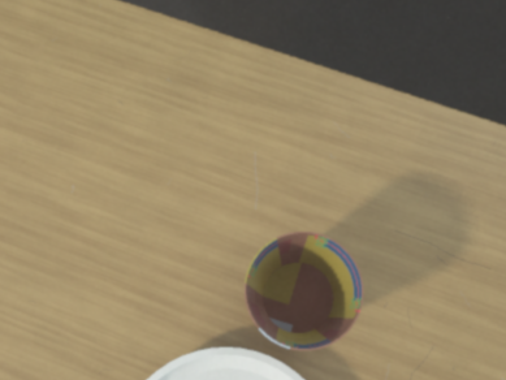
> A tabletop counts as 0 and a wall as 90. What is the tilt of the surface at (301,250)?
82 deg
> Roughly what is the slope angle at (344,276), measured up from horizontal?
82 deg
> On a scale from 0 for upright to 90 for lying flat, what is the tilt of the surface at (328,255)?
8 deg
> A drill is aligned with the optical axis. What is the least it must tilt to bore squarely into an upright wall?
74 deg
